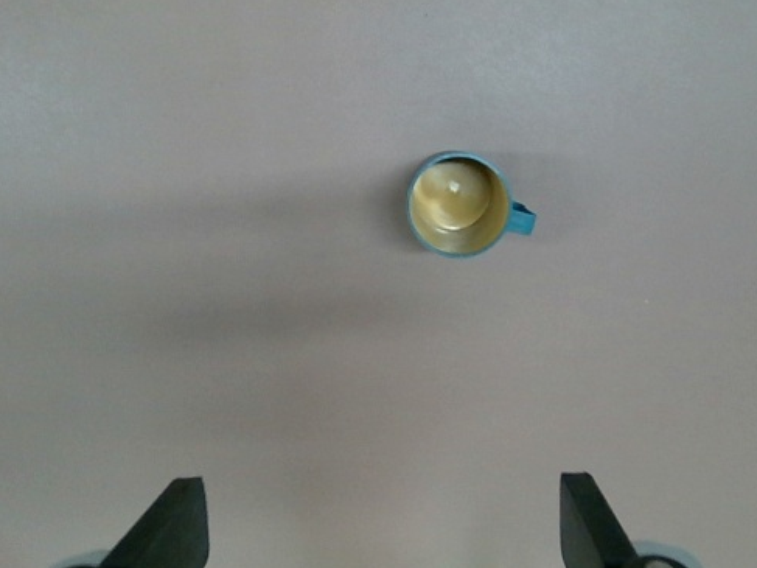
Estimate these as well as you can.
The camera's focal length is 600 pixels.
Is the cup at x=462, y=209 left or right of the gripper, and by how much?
To line the gripper up with the cup at x=462, y=209, it needs to move 5.0 centimeters to the right.

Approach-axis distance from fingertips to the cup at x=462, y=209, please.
Along the tool axis, the cup at x=462, y=209 sits beyond the tool tip by 40.1 centimeters.

